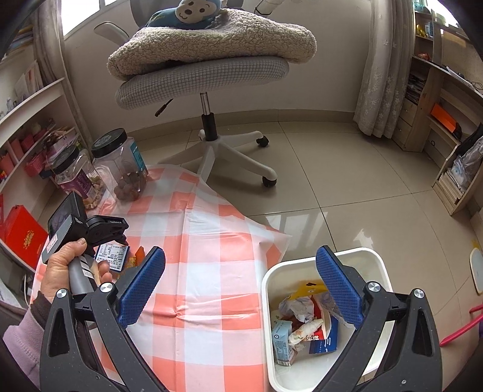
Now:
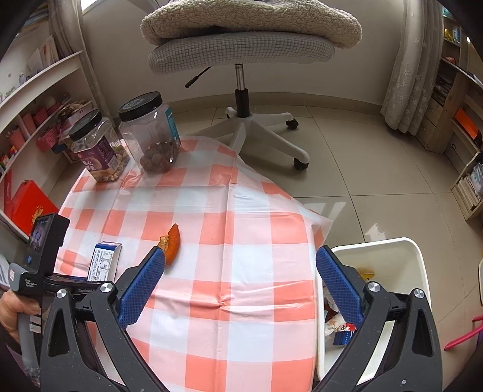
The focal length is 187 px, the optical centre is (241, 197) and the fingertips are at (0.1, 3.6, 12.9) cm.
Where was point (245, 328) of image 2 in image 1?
[198, 335]
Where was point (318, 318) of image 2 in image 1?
[263, 328]
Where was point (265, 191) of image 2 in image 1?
[219, 213]
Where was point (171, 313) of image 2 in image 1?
[139, 321]
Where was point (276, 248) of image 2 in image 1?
[224, 265]
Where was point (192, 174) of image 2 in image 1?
[156, 202]
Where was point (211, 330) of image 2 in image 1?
[170, 336]
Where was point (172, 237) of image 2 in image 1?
[138, 257]
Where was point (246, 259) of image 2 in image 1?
[198, 275]
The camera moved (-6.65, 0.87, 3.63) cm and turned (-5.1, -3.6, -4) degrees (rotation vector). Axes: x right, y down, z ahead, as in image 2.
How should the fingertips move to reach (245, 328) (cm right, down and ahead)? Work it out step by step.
Same point in image 1: (198, 335)
Lens distortion: too large to triangulate
Estimated depth: about 19.3 cm
Right of the camera: about 0.5 cm
Down from the camera: about 16.7 cm
From the fingertips = (right, down, depth) - fingertips = (0.5, 16.7, 19.3) - (0.1, 3.6, 12.9) = (0.4, 13.1, 6.4) cm
Between the fingers? no
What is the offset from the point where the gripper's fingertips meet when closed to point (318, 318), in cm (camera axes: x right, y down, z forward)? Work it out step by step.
Same point in image 1: (263, 328)
Lens distortion: too large to triangulate
Estimated depth: about 18.9 cm
Right of the camera: about 9.9 cm
Down from the camera: about 15.8 cm
From the fingertips = (right, down, depth) - fingertips = (9.9, 15.8, 18.9) - (0.1, 3.6, 12.9) = (9.8, 12.2, 6.0) cm
Between the fingers? no
